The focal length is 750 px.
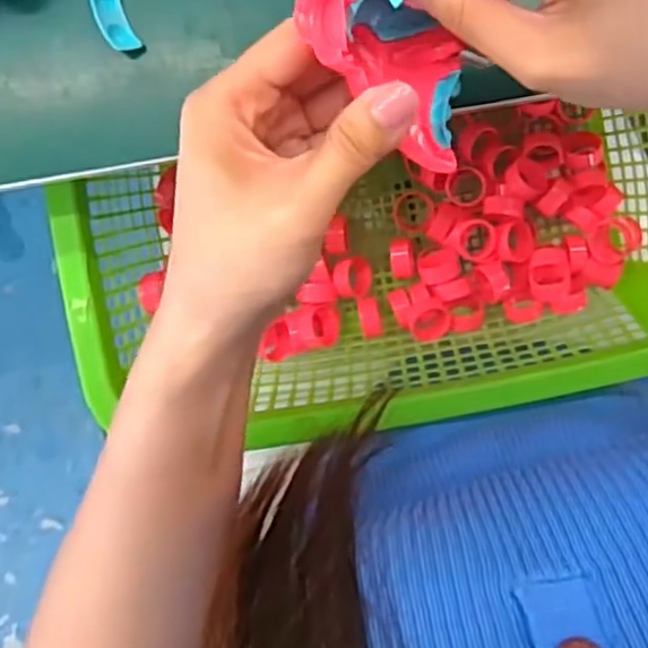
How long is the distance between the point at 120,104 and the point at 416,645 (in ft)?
0.804

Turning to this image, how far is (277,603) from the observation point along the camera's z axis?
24.3cm

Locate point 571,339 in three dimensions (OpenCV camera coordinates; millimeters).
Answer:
(145, 7, 432)

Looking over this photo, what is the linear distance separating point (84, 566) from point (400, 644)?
15.9 cm

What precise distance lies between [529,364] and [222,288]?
222 mm

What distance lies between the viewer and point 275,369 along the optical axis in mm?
471

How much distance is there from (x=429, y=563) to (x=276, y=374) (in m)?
0.237

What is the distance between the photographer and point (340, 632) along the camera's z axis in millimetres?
228

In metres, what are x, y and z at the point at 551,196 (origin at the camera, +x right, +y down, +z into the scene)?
(0.140, -0.079, 0.439)

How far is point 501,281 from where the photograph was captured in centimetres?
45.3

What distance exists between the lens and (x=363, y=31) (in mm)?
260

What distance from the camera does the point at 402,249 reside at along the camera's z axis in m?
0.458

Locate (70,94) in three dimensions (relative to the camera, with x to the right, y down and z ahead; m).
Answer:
(-0.110, -0.104, 0.335)

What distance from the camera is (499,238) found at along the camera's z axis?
44.7 cm

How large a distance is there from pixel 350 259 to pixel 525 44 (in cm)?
25.7

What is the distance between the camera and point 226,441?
320 mm

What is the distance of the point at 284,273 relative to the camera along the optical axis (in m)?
0.249
